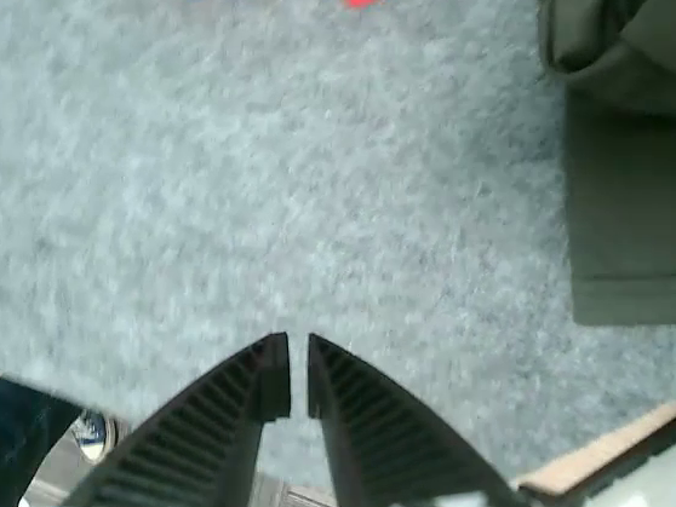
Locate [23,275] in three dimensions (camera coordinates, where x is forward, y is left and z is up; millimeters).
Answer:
(263, 153, -11)

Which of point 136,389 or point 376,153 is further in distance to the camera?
point 136,389

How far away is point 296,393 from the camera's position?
24.4 centimetres

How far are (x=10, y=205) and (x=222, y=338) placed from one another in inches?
4.74

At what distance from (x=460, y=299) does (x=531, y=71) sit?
86 millimetres

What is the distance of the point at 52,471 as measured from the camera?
1.24 m

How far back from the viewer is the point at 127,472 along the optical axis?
0.09 m

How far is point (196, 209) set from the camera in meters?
0.23

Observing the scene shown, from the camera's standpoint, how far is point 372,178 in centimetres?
21.3

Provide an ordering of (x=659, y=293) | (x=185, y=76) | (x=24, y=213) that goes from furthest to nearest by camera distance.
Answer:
(x=24, y=213) > (x=185, y=76) > (x=659, y=293)

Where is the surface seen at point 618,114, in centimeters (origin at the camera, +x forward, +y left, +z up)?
(18.7, -9.4, 4.7)

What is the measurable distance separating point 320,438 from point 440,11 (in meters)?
0.18

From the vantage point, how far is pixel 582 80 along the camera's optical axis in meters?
0.17

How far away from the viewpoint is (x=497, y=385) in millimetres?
221

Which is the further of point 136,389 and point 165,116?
point 136,389

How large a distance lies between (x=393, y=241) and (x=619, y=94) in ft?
0.30

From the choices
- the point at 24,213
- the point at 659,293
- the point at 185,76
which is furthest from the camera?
the point at 24,213

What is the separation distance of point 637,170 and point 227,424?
163mm

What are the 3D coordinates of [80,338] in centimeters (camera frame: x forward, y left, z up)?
(26.4, 12.6, -4.1)

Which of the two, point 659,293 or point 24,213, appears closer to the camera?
point 659,293

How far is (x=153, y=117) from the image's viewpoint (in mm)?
229

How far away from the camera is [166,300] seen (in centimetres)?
24.8

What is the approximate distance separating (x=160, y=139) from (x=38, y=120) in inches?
2.41
